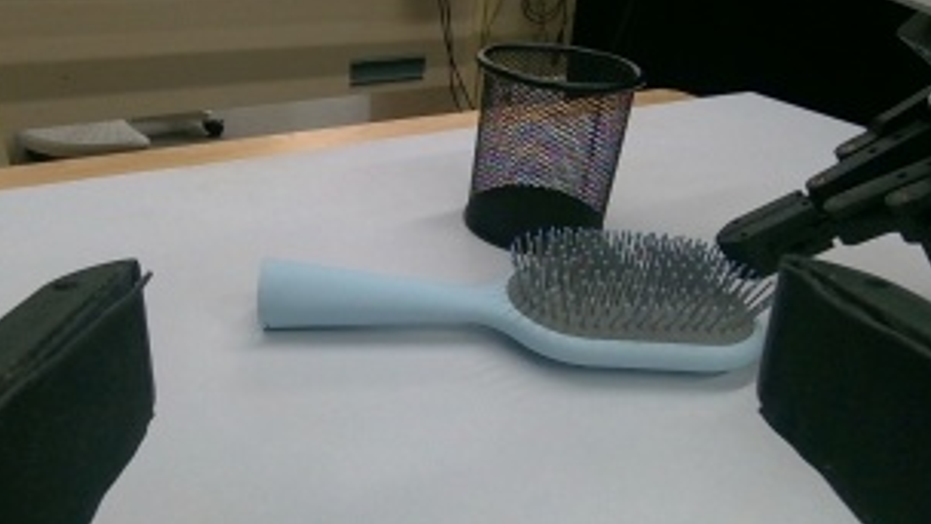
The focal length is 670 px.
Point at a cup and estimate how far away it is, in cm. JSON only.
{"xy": [555, 87], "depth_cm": 32.4}
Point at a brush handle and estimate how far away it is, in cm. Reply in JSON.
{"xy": [313, 295], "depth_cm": 28.6}
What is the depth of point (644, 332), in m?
0.276
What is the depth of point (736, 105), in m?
0.665
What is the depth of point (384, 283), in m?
0.292
